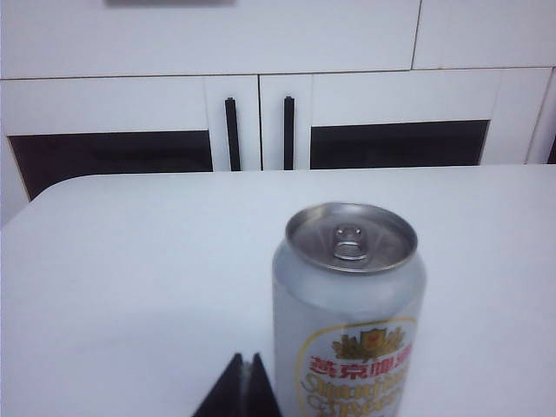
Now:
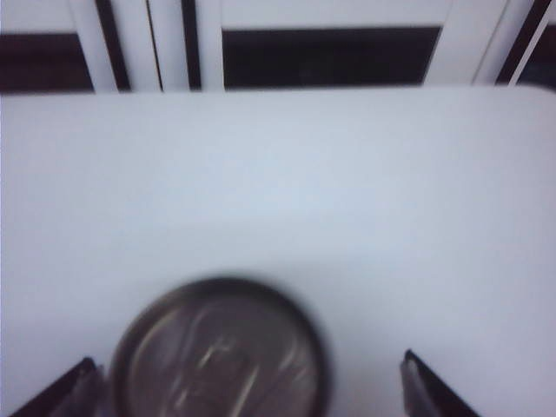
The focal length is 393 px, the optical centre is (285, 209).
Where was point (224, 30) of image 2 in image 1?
[313, 128]
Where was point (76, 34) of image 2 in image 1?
[207, 130]
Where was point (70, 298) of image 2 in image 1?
[212, 285]
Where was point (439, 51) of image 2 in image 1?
[489, 141]
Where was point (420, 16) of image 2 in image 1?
[468, 114]
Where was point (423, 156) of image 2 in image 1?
[484, 209]
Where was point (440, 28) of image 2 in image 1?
[488, 121]
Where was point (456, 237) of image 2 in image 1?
[520, 261]
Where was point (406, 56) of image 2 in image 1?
[460, 146]
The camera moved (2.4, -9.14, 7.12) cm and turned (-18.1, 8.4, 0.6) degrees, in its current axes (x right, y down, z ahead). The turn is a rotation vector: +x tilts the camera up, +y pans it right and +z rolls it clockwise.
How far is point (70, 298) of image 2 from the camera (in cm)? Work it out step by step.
Match in image 1: (212, 285)
Lens distortion: small
Without the rotation = (212, 285) rotated by (18.1, -8.4, -0.6) degrees = (151, 161)
Parallax in y = 161 - 298 = -137 px
Pixels from centre = 161 - 209 = -48 px
Depth = (focal length * move down - pixels from centre * move ahead) / parallax = (393 * (-9.14) - (-48) * 7.12) / (-137) = (-3592.02 - (-341.76)) / (-137) = -3250.26 / (-137) = 23.7 cm
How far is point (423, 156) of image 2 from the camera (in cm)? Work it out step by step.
Match in image 1: (484, 209)
Lens distortion: small
Without the rotation = (484, 209) rotated by (18.1, -8.4, -0.6) degrees = (423, 83)
Parallax in y = 83 - 156 = -73 px
Pixels from centre = 83 - 209 = -126 px
Depth = (focal length * move down - pixels from centre * move ahead) / parallax = (393 * (-9.14) - (-126) * 7.12) / (-73) = (-3592.02 - (-897.12)) / (-73) = -2694.9 / (-73) = 36.9 cm
